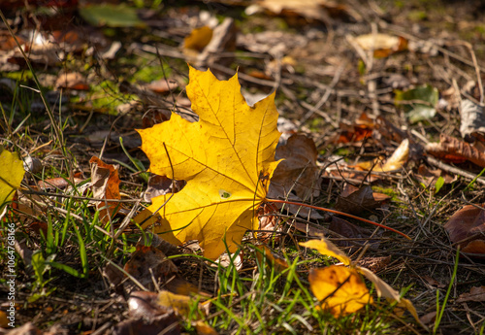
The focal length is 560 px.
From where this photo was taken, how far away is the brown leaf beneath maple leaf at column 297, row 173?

roughly 51 cm

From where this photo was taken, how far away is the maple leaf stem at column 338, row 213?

roughly 43 cm

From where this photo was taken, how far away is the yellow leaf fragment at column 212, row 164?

roughly 41 cm

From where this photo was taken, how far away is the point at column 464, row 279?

roughly 42 cm

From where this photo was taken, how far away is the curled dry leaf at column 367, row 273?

roughly 36 cm

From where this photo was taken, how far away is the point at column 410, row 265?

roughly 42 cm

